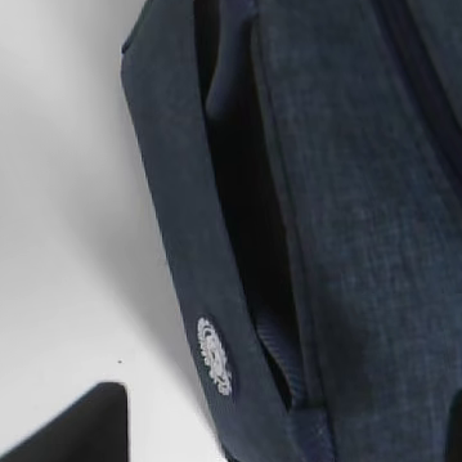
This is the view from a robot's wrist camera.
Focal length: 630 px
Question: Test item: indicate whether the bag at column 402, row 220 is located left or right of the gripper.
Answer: The bag at column 402, row 220? right.

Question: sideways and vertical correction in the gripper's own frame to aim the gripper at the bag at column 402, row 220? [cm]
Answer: Move the gripper 2.3 centimeters to the right and 3.5 centimeters up.

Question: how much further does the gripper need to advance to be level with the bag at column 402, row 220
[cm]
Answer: The bag at column 402, row 220: 2.4 centimeters.

